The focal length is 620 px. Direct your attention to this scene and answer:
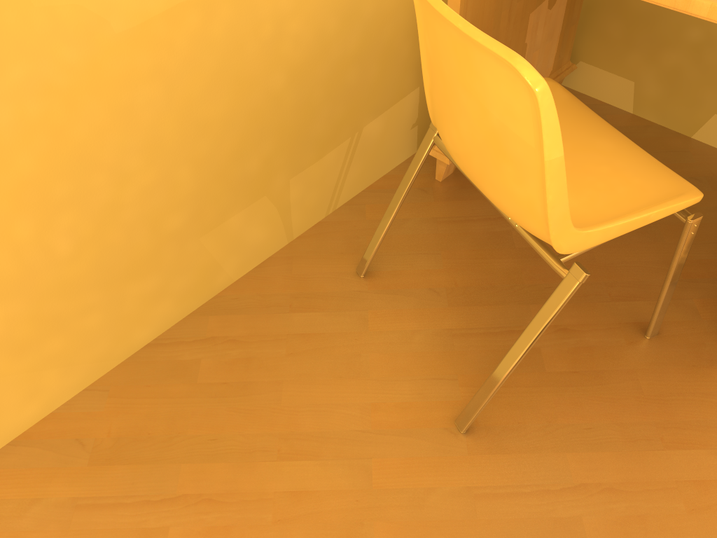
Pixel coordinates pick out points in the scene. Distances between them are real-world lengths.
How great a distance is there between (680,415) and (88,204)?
1287 mm

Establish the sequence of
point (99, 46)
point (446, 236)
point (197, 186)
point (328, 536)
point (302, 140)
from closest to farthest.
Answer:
1. point (99, 46)
2. point (328, 536)
3. point (197, 186)
4. point (302, 140)
5. point (446, 236)

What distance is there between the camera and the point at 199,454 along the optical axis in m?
1.31

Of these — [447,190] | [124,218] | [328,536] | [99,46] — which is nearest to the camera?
[99,46]

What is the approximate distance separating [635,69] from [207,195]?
55.5 inches

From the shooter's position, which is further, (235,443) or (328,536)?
(235,443)

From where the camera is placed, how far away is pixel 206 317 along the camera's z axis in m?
1.56

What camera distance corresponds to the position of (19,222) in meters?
1.11

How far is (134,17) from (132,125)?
0.64ft

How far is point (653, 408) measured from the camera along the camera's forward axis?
1338 mm

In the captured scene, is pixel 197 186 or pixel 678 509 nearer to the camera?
pixel 678 509

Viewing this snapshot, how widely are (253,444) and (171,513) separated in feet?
0.67

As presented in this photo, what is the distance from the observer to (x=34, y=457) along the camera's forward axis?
1326 millimetres

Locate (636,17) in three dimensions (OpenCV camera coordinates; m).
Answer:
(0.83, -0.75, 1.86)

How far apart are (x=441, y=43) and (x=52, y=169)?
713 millimetres

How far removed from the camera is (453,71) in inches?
40.9

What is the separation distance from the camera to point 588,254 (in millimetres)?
1642

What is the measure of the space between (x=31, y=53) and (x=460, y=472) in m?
1.08

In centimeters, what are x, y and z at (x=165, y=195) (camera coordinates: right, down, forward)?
(-41, -16, 132)

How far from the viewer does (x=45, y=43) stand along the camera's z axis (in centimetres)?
98

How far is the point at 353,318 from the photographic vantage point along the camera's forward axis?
154cm

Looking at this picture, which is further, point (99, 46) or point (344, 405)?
point (344, 405)

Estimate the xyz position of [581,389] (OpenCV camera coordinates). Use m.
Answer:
(0.49, 0.27, 1.38)
